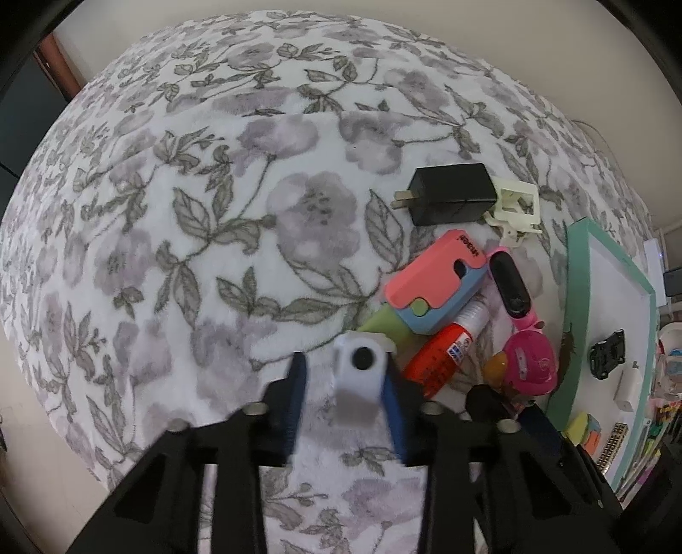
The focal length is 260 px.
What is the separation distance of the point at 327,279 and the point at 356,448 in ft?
0.363

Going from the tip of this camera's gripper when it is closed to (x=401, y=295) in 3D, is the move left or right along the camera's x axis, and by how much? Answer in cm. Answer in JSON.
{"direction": "right", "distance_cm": 3.5}

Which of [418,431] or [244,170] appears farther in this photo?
[244,170]

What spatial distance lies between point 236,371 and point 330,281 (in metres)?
0.083

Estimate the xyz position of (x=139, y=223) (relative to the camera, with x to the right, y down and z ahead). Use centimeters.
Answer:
(-16.5, -5.7, 16.3)

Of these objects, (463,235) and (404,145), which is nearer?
(463,235)

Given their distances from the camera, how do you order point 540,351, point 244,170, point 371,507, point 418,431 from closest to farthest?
point 418,431, point 540,351, point 371,507, point 244,170

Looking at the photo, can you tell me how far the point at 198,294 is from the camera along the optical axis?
6.19 inches

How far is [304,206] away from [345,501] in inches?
8.16

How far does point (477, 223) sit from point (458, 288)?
6.8 cm

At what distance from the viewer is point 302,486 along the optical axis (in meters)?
0.139

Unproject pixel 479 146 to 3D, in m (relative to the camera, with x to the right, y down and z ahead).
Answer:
(0.130, -0.137, 0.192)

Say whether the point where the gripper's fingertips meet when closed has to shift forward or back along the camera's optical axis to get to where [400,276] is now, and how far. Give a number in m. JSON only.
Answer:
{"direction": "forward", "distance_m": 0.020}

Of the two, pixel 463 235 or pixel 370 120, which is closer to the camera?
pixel 463 235

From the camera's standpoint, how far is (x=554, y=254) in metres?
0.179

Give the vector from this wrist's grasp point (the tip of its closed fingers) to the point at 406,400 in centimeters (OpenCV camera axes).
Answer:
(2.4, 0.4, -4.5)

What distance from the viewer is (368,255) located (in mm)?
169

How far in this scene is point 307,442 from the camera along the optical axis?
0.146 metres

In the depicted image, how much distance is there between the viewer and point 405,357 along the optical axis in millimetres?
151

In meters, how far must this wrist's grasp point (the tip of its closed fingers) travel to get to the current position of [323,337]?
0.030

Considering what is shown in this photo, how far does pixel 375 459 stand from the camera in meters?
0.146

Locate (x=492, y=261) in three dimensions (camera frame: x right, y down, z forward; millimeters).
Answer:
(95, -19, 143)

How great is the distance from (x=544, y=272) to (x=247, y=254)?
0.237 m

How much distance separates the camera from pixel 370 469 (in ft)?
0.473

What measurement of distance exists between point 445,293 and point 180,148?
0.244 meters

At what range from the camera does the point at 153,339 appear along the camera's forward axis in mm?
148

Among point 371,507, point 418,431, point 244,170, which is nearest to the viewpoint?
point 418,431
